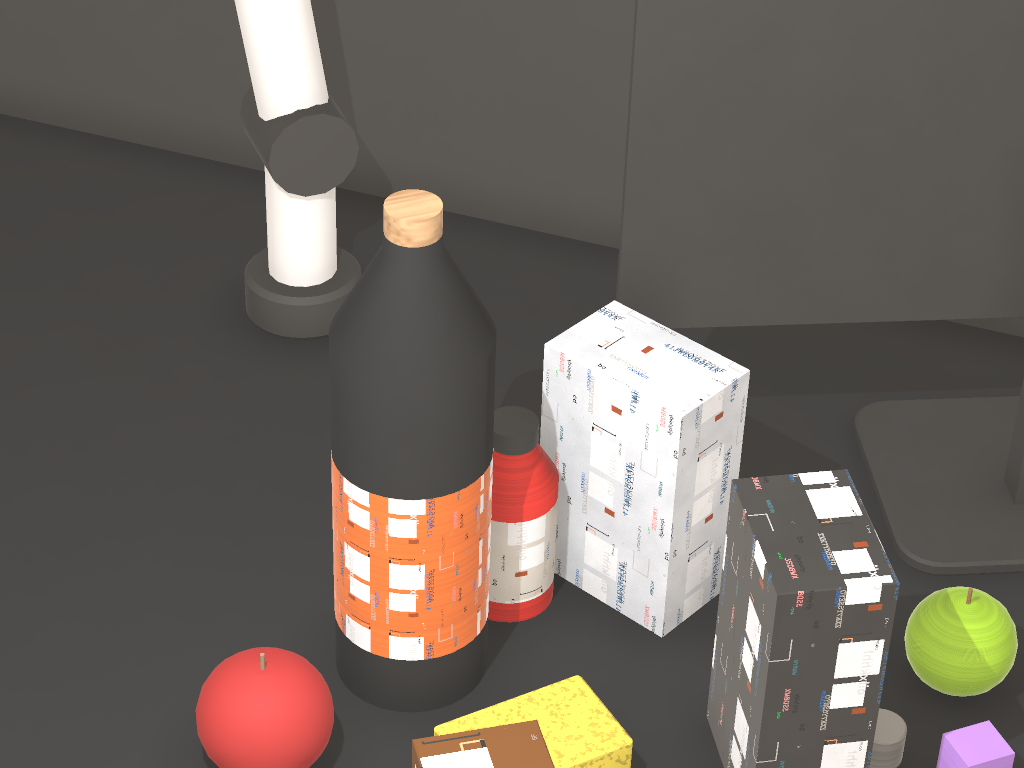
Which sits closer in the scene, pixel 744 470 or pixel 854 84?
pixel 854 84

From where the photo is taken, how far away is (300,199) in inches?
62.12

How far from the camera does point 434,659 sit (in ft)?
4.319

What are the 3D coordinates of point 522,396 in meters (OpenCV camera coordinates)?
(0.007, 0.008, 1.583)

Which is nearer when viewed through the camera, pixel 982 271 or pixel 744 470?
pixel 982 271

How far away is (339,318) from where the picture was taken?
122.5cm

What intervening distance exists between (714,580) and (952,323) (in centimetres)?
35.6

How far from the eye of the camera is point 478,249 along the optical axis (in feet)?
5.668

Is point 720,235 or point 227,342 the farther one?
point 227,342

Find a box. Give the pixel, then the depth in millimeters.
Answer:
[800, 625], 1180 millimeters

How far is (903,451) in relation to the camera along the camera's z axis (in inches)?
60.22

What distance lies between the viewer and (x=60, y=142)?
1.834 m

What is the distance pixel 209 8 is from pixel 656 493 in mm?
609

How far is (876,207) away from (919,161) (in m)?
0.037

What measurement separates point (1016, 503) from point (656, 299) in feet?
0.914

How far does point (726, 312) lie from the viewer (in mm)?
1411

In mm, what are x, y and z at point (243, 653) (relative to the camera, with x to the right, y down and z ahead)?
(-146, 146, 1279)

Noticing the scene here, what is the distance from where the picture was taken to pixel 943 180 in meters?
1.370
